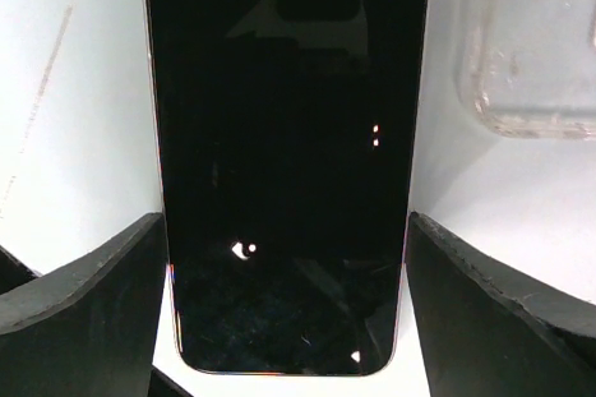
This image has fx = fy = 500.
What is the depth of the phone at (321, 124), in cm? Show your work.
Physical span: about 7.1 cm
Edge pixels: (157, 123), (413, 125)
Span in the image = sqrt((413 - 157)^2 + (125 - 123)^2) = 256 px
Distance from the camera = focal length * physical span / span in the image = 500 * 7.1 / 256 = 13.9 cm
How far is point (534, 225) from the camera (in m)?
0.154
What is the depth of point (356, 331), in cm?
16.2
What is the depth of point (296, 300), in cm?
15.8
